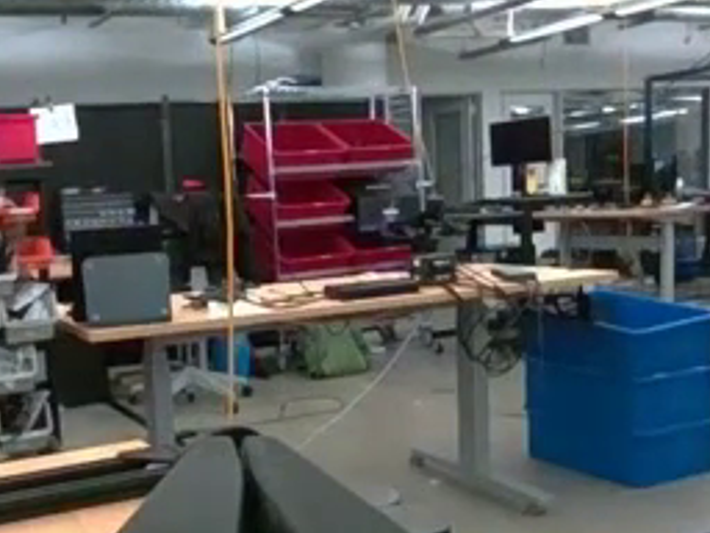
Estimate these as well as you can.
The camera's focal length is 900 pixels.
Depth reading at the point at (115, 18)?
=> 4.93 meters.
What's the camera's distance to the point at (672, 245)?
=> 5.54 meters.
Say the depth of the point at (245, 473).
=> 0.09 meters.
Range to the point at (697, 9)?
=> 5.84 meters.
